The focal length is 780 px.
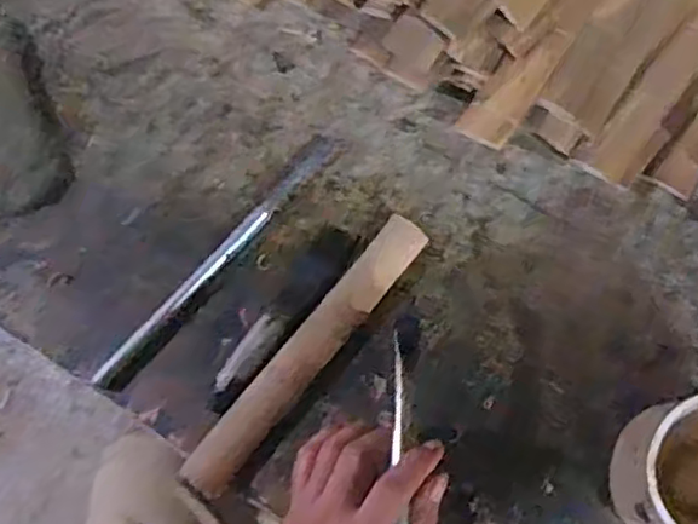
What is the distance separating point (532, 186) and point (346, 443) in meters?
0.248

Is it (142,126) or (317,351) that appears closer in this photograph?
(317,351)

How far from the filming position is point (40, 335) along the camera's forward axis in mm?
595

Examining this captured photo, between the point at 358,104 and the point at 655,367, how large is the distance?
304mm

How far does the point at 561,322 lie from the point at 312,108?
0.847 feet

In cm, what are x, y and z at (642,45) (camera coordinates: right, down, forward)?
(23.0, -16.8, 58.4)

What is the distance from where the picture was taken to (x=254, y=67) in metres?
0.644

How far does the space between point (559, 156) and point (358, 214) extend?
0.159 meters

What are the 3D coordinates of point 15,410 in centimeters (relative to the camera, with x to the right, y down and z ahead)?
(-44.4, 20.3, 112.4)

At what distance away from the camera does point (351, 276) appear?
0.566 meters

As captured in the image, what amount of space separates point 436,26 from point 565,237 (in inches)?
7.25

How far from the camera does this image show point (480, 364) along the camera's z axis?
55.1 cm

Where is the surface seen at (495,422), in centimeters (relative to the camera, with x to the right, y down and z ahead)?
(10.5, 11.3, 53.7)

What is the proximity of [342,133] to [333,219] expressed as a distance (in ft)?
0.240

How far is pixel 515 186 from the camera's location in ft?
1.949

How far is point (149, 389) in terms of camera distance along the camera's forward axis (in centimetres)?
57.2

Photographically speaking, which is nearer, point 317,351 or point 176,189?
point 317,351

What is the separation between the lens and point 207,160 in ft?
2.045

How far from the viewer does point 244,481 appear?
542 millimetres

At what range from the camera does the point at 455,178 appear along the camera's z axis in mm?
603
